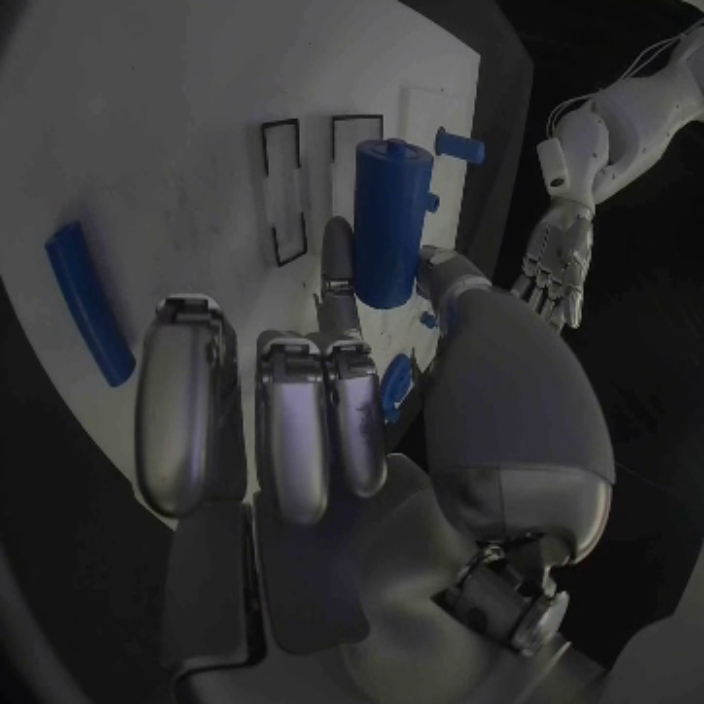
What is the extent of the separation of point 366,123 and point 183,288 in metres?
0.115

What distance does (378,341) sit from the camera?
265 millimetres

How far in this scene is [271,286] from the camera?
0.475 ft

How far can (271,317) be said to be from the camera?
0.504 feet

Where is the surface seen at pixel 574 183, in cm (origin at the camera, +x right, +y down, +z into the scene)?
(28.7, -16.8, 22.8)

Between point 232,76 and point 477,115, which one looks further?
point 477,115

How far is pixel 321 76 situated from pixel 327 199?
5.4cm

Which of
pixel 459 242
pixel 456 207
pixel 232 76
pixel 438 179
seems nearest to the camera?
pixel 232 76

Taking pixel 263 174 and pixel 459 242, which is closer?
pixel 263 174

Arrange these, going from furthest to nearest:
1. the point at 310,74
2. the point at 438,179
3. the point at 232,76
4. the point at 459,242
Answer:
the point at 459,242, the point at 438,179, the point at 310,74, the point at 232,76

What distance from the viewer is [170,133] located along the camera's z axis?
0.074 metres

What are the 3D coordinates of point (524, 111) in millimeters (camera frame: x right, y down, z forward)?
(358, -402, 373)

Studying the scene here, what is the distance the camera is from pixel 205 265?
0.362ft

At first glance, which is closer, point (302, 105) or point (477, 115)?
point (302, 105)

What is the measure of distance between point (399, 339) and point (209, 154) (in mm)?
249

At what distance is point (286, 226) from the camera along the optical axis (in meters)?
0.122

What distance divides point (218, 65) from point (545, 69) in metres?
1.294

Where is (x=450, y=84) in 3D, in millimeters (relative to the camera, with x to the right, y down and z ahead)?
(86, -197, 176)

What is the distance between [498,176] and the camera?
14.84 inches

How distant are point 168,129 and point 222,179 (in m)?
0.031

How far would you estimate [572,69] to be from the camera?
0.536 metres

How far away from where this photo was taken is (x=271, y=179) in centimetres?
10.5

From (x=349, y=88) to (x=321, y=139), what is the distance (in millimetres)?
36
